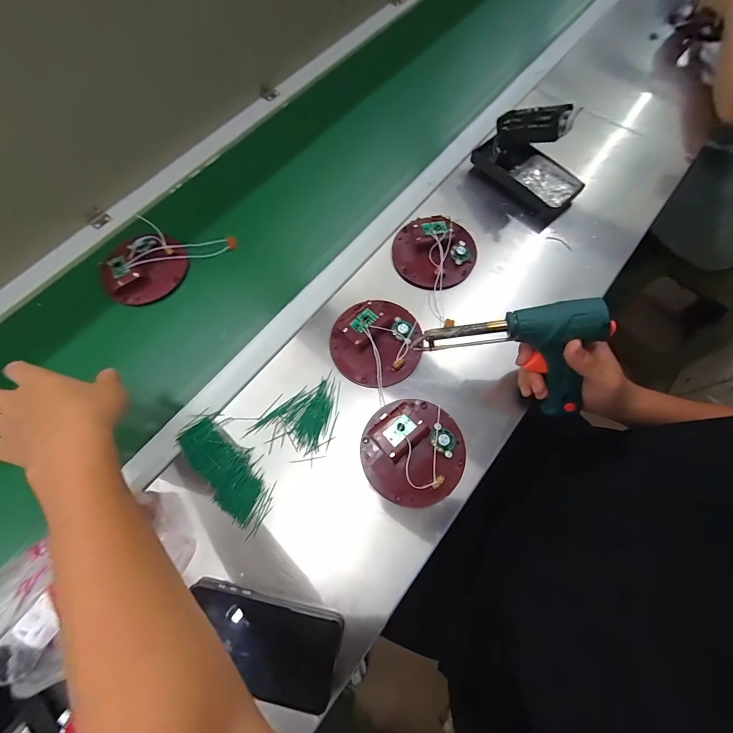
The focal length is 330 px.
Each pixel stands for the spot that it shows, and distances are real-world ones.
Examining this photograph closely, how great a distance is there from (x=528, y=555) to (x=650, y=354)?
972 millimetres

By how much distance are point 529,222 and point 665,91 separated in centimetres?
51.8

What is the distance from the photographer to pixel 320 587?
1.632 ft

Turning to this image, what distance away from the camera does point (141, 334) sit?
528 millimetres

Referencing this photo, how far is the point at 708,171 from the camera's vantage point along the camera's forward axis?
595 millimetres

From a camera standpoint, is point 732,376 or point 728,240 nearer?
point 728,240

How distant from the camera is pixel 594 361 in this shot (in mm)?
321

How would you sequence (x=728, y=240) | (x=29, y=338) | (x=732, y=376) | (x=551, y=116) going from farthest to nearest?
(x=732, y=376) → (x=728, y=240) → (x=29, y=338) → (x=551, y=116)

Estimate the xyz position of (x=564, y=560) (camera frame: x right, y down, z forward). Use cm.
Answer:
(30.0, 29.5, 50.5)

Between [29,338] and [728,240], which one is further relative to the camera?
[728,240]

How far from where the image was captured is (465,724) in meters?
0.409

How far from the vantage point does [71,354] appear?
0.484 metres

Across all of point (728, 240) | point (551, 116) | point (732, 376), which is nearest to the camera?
point (551, 116)

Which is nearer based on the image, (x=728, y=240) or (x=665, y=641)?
(x=665, y=641)

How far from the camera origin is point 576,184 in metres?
0.512

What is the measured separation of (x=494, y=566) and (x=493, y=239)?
1.669 ft

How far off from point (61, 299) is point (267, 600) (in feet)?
1.680

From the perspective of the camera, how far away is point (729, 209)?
635 mm

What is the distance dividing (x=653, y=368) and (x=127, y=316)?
146.3 centimetres

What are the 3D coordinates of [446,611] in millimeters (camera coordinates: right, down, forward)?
(119, 363, 493)

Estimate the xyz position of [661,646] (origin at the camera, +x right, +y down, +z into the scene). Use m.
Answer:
(0.380, 0.360, 0.429)

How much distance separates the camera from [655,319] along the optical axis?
1079 mm

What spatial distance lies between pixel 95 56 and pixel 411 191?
492 millimetres
